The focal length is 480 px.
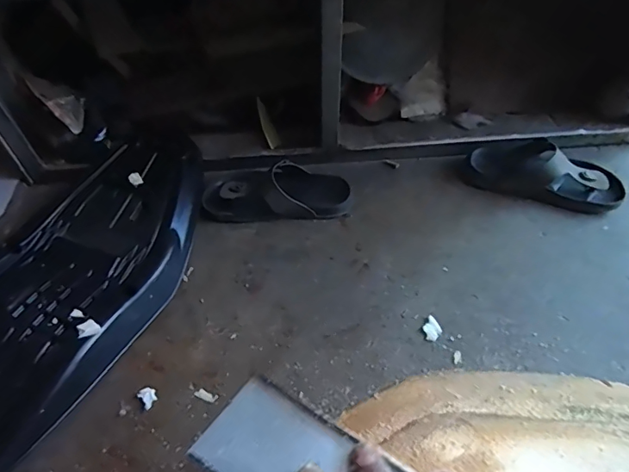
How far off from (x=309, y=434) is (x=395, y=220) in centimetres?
57.2

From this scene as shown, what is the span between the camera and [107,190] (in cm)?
81.8

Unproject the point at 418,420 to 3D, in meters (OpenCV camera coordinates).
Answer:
(0.077, 0.137, 0.364)

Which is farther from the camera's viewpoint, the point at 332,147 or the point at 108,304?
the point at 332,147

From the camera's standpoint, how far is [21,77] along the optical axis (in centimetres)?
80.8

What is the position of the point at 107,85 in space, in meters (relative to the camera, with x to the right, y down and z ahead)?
(-0.398, -0.288, 0.898)

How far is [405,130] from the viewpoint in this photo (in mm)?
950

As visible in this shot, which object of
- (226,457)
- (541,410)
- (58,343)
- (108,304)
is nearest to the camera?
(226,457)

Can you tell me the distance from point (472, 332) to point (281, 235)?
0.343 m

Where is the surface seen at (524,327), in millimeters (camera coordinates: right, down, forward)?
(310, 136, 736)

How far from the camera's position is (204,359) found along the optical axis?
27.75 inches

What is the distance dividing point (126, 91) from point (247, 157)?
0.845ft

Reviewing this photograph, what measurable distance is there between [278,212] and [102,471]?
0.465 meters

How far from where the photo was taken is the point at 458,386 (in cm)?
40.4

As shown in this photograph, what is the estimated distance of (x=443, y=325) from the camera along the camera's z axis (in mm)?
738

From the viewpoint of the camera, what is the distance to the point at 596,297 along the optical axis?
76.2 centimetres

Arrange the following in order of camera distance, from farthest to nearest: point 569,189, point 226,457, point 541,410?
point 569,189 → point 541,410 → point 226,457

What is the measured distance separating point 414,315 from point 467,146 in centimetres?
36.0

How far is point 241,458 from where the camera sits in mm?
325

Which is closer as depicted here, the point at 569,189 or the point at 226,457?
the point at 226,457

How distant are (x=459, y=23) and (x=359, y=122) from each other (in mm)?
245

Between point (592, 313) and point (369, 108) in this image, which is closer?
point (592, 313)

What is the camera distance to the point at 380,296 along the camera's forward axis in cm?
76.9
